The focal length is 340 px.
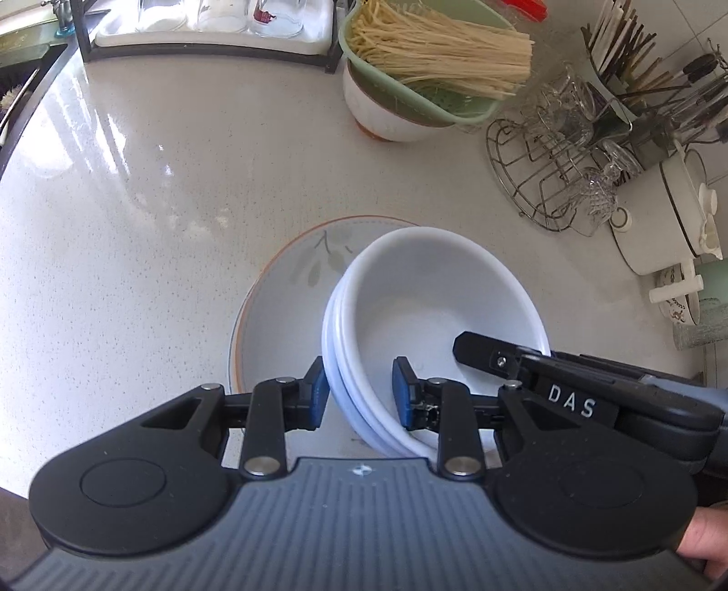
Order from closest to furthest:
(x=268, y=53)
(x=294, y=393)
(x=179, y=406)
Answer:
(x=179, y=406), (x=294, y=393), (x=268, y=53)

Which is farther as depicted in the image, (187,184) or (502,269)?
(187,184)

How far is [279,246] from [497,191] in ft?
0.808

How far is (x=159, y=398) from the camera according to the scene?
183mm

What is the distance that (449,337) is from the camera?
18.8 centimetres

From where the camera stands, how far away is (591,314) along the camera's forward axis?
14.46 inches

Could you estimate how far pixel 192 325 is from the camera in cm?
20.4

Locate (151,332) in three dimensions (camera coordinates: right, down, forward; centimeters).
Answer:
(-13.9, 3.0, 19.2)

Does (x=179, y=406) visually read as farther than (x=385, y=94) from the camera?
No

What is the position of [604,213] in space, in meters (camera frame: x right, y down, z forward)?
(0.278, -0.084, 0.316)

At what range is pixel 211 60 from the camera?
0.259 m

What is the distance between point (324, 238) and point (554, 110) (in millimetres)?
319

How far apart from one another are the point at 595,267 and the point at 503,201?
0.190 meters

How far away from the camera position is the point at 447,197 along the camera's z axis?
1.035 ft

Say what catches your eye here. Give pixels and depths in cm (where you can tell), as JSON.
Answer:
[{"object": "wire glass rack", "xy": [546, 182]}, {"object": "leaf-patterned plate", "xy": [282, 314], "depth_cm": 20.9}, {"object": "stacked white bowls", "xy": [437, 318], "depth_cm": 18.6}, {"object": "white counter", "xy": [137, 205], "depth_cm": 20.7}, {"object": "green basket", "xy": [443, 104], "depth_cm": 23.5}]

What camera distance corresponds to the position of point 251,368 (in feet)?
0.614

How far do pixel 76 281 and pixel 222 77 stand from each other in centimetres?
22.2

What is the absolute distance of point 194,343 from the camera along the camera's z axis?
0.202m
